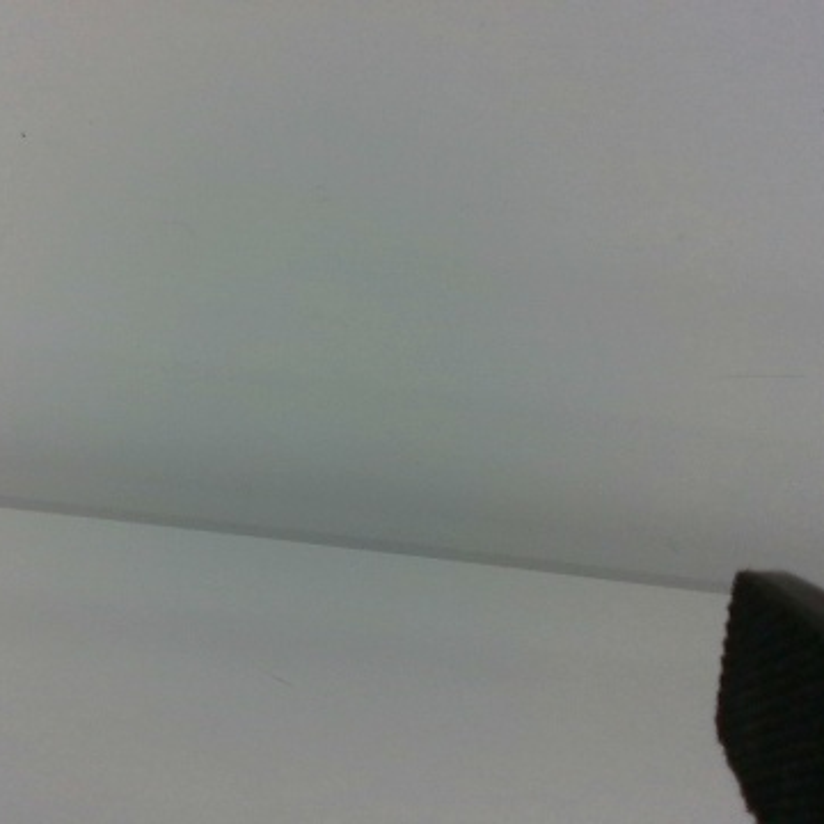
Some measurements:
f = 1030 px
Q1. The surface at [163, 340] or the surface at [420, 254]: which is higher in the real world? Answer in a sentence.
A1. The surface at [420, 254] is higher.

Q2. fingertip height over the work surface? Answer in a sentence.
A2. The tips are 20.3 centimeters up.

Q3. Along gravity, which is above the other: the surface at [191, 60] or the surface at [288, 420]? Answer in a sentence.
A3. It's the surface at [191, 60].

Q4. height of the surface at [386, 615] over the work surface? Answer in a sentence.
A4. Its height is 0.0 centimeters.

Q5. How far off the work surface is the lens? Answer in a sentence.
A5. It's 27.0 centimeters up.

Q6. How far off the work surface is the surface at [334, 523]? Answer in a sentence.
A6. It's 0.0 centimeters up.

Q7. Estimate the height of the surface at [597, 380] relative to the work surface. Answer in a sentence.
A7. Its height is 11.7 centimeters.

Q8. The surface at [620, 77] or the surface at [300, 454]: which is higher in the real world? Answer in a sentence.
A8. It's the surface at [620, 77].

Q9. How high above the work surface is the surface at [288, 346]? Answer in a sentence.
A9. It's 11.2 centimeters up.

